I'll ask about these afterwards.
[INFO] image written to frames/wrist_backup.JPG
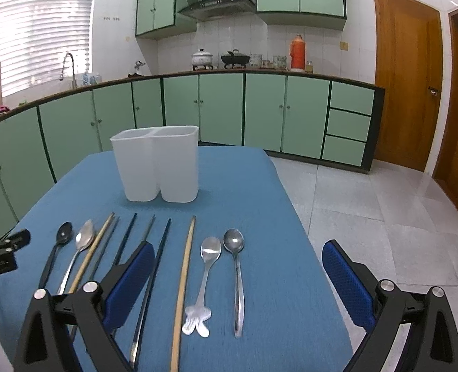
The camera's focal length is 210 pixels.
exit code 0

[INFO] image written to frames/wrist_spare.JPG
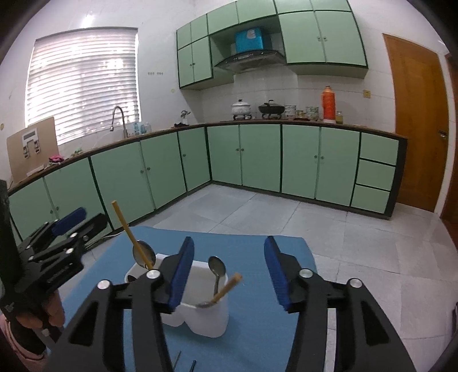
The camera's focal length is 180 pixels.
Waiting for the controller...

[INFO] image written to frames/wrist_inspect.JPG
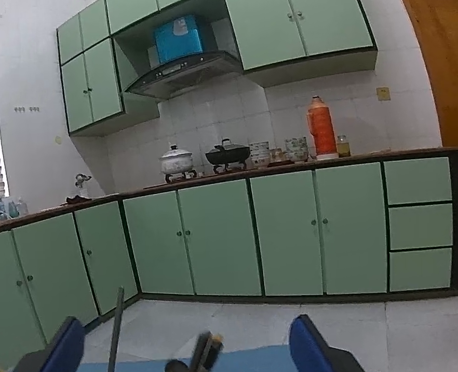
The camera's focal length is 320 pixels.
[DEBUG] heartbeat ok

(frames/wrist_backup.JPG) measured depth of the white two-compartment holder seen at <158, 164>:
33 centimeters.
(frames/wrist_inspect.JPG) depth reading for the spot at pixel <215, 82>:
235 centimeters.
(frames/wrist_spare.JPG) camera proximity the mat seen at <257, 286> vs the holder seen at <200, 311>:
The holder.
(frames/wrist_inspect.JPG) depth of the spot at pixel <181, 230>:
196 centimeters.
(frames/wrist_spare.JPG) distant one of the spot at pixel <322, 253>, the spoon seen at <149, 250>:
The spot at pixel <322, 253>.
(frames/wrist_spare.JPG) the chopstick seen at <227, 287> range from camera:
14 centimeters.
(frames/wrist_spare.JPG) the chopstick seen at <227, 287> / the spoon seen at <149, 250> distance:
16 centimeters.
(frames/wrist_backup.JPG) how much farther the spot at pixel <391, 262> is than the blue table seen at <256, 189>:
36 centimeters.
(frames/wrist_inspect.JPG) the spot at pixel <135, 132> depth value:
268 centimeters.
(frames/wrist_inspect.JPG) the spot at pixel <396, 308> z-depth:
142 centimeters.
